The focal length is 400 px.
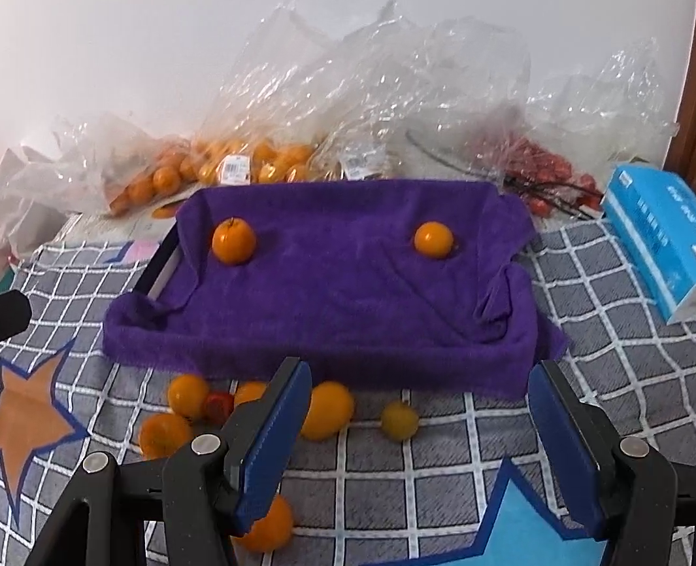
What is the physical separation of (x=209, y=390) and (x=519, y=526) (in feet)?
0.729

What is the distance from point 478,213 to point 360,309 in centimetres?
15.2

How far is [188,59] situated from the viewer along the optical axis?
0.476 m

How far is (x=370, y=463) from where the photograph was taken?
0.777ft

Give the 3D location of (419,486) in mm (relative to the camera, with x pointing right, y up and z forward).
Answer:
(39, -123, 219)

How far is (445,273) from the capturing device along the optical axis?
33.5 cm

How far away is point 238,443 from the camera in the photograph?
0.079 m

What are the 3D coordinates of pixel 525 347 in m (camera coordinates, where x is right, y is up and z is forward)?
(0.110, -0.042, 0.235)

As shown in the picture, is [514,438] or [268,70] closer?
[514,438]

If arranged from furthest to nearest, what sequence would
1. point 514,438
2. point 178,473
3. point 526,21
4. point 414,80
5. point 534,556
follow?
1. point 526,21
2. point 414,80
3. point 514,438
4. point 534,556
5. point 178,473

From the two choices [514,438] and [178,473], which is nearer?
[178,473]

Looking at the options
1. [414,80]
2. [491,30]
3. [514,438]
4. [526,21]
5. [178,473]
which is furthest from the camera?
[526,21]

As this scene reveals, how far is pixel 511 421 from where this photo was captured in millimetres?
233

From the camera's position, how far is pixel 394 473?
9.02 inches

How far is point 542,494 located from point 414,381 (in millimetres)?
112

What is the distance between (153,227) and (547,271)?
44.3 cm

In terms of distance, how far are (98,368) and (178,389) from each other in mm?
109

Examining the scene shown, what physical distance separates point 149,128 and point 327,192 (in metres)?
0.368

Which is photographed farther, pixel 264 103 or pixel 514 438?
pixel 264 103

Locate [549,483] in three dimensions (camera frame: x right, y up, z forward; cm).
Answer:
(11.6, -12.5, 20.1)

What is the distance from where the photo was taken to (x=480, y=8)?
15.37 inches

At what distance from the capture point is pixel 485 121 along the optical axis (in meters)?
0.343

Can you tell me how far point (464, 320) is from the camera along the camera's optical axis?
0.299 m
